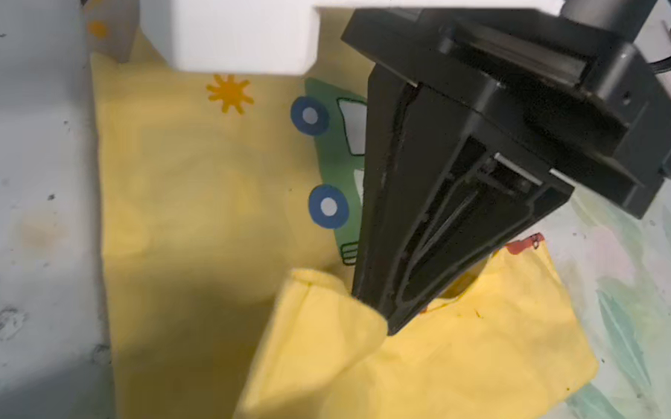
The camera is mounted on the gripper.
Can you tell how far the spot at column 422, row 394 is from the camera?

19.0 centimeters

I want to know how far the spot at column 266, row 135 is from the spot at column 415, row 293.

9.0 centimeters

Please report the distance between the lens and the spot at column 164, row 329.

16.8 centimeters

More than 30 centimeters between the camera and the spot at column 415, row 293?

No

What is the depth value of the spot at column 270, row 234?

19.1 centimeters

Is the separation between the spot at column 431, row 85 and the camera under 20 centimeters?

Yes

